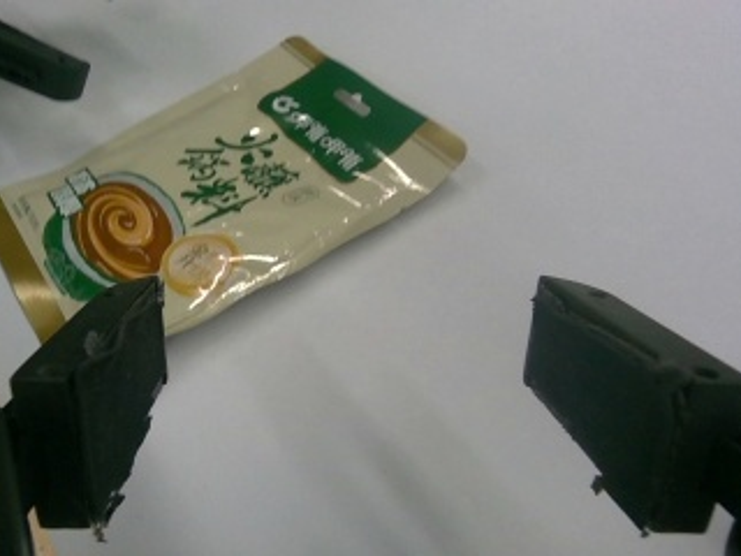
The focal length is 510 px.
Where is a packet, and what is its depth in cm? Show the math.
Pixel: (288, 156)
Endpoints: (16, 295), (398, 102)
Apparent size = √((398 - 16)² + (295 - 102)²) = 428 px
True size ≈ 18.3 cm
Distance from the camera = focal length × true size / apparent size = 510 × 18.3 / 428 = 21.8 cm
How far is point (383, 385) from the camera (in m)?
0.18
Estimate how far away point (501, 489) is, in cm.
15.6
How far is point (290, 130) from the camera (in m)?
0.24
